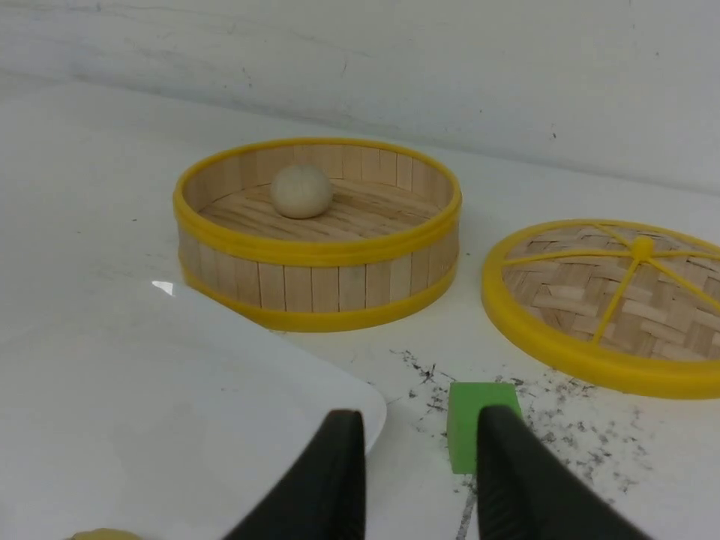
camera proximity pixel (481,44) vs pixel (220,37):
pixel (481,44)
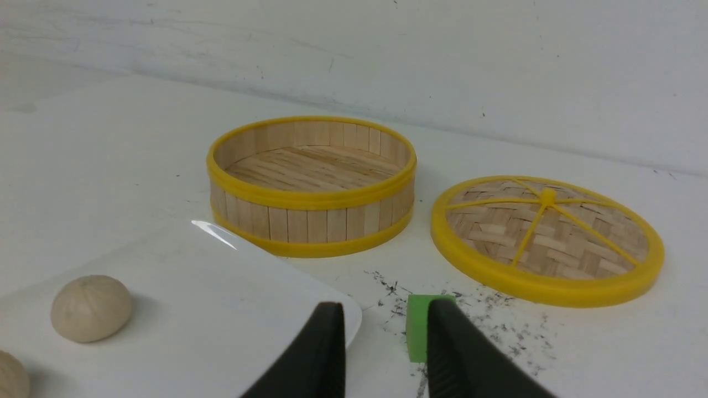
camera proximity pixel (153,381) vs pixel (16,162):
pixel (153,381)
